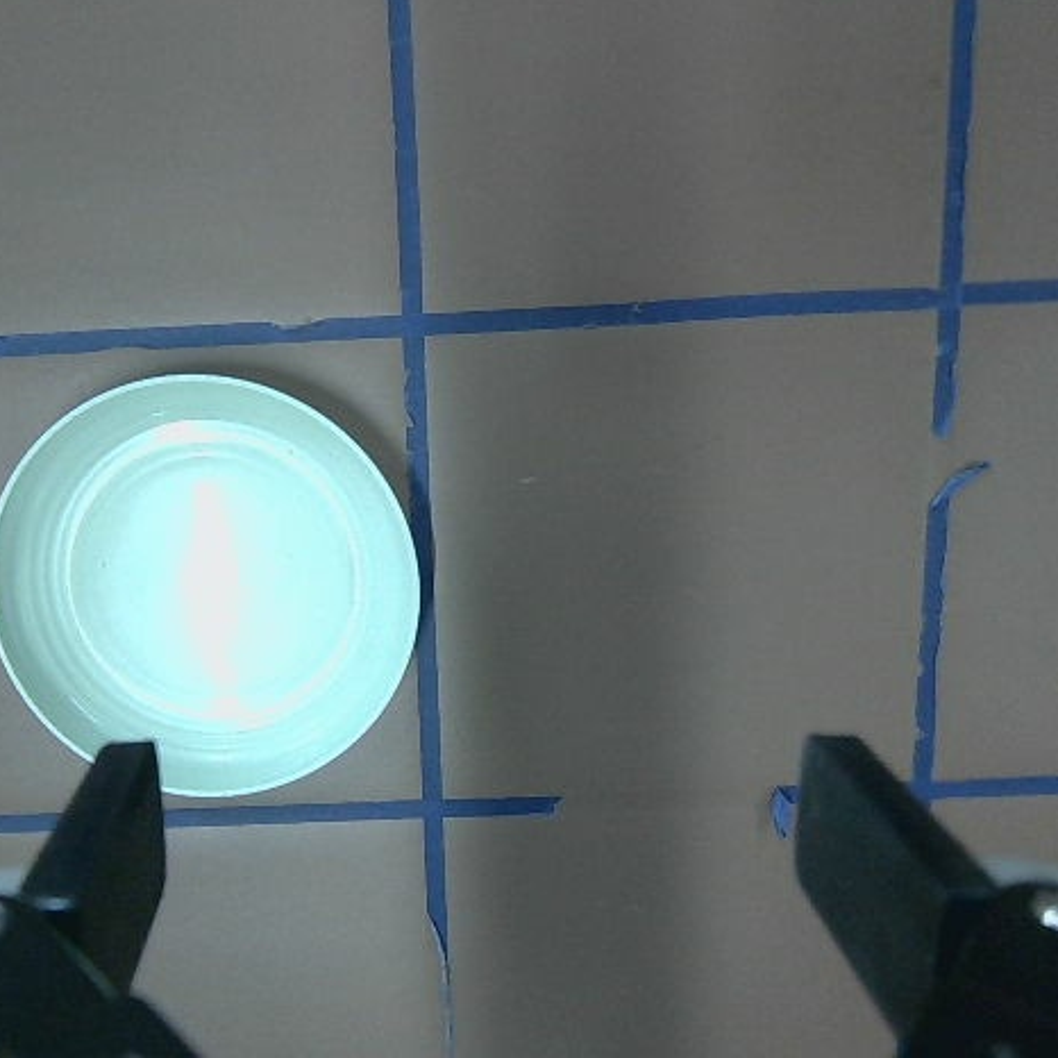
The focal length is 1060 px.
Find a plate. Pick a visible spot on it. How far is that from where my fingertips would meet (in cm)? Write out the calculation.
Where the fingertips would meet: pixel (478, 767), depth ≈ 15.9 cm
Plate: pixel (205, 568), depth ≈ 50.1 cm
Forward = object depth − fingertip depth = 50.1 − 15.9 = 34.2 cm
Right of the fingertips ≈ -10.4 cm
Down from the fingertips ≈ -1.1 cm
Distance = √(forward² + right² + down²) = √(34.2² + (-10.4)² + (-1.1)²) = 35.8 cm
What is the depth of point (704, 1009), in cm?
54.7
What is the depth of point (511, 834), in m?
0.53
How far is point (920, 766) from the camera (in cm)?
51.6
